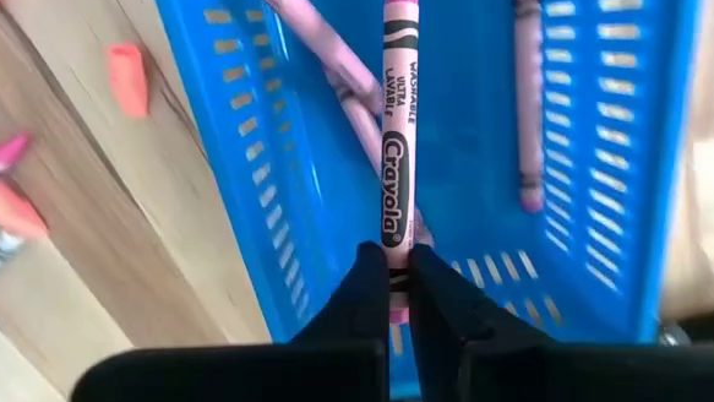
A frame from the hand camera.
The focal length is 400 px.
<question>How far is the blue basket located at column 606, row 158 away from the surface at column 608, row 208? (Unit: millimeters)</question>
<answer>I'd say 16 millimeters.</answer>
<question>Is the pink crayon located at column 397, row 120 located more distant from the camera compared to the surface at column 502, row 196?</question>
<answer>no</answer>
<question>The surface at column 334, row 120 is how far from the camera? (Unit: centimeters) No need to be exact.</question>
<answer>The camera is 15 centimeters from the surface at column 334, row 120.</answer>
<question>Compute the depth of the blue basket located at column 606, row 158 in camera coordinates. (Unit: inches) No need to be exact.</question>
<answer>Its depth is about 4 inches.</answer>
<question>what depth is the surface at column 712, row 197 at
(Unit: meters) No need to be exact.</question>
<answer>It's 0.16 meters away.</answer>
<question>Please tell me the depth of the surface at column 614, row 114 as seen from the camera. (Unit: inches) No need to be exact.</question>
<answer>4 inches, roughly.</answer>
